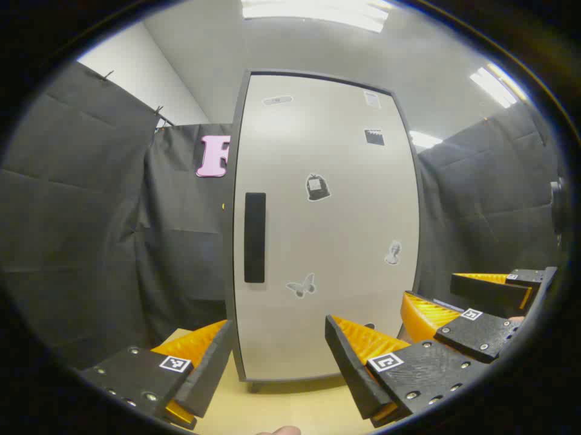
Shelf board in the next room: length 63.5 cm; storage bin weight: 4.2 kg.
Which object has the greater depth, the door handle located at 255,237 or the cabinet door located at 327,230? the cabinet door
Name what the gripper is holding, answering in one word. Nothing
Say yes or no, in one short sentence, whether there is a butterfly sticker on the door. Yes, there is a butterfly sticker on the door.
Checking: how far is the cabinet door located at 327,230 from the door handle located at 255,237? approx. 0.120 m
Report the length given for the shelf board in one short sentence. The shelf board is 63.5 cm long.
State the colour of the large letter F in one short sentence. The letter F is pink.
